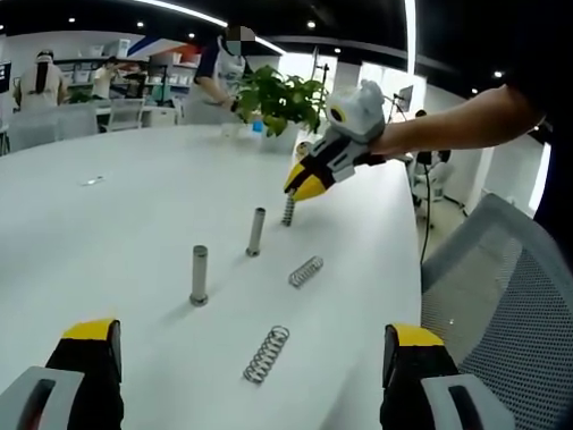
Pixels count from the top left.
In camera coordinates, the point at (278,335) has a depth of 7 in.
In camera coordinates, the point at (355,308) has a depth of 9 in.
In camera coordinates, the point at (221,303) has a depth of 8 in.
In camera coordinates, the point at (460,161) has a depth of 163 in.
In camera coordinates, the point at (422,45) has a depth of 125 in.
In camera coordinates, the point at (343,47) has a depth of 174 in.
